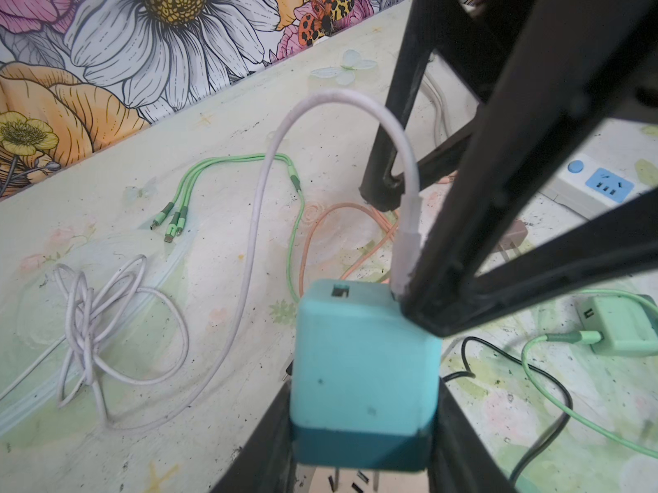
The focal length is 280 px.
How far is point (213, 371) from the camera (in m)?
0.237
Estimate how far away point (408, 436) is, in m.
0.074
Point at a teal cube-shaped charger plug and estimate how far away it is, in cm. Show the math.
Pixel: (633, 332)
Edge pixels: (625, 355), (627, 298)
Size in pixels = √((627 − 625)² + (355 − 298)²) = 57 px
Actual size ≈ 4.1 cm
Depth = focal length × actual size / size in pixels = 280 × 4.1 / 57 = 20.1 cm
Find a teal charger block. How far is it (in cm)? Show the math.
Pixel: (367, 358)
Edge pixels: (293, 370), (439, 381)
Size in pixels = √((439 − 293)² + (381 − 370)²) = 146 px
Actual size ≈ 3.9 cm
Depth = focal length × actual size / size in pixels = 280 × 3.9 / 146 = 7.5 cm
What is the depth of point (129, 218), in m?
0.339
